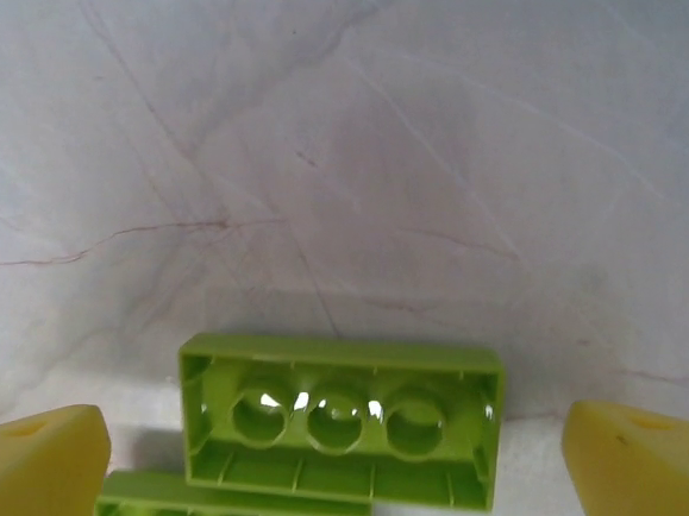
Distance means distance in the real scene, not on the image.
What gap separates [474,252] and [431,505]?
52 millimetres

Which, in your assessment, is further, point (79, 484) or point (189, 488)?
point (189, 488)

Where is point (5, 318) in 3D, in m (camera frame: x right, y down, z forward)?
(-0.083, 0.015, 0.111)

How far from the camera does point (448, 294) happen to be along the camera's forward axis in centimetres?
9.9

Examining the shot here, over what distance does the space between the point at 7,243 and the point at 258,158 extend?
6.5 centimetres

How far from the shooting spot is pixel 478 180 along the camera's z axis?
3.66 inches

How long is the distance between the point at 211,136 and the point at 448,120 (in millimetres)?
48

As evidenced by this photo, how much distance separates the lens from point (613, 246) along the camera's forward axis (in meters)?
0.093

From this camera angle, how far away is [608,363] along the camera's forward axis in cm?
9.9

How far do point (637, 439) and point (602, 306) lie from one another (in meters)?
0.029

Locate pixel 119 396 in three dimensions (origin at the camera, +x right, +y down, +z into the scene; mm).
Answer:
(-55, 34, 113)

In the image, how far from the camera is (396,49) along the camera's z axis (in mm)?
89

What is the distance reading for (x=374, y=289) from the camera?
0.100 meters

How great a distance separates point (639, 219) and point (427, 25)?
5.5 cm

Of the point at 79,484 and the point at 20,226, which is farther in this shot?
the point at 20,226

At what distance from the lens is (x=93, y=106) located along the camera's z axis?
97mm

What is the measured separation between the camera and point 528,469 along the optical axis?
106 mm

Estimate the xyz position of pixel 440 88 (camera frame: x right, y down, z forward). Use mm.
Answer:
(18, -33, 90)

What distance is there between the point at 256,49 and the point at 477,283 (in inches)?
2.57

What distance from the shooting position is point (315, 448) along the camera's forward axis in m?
0.103
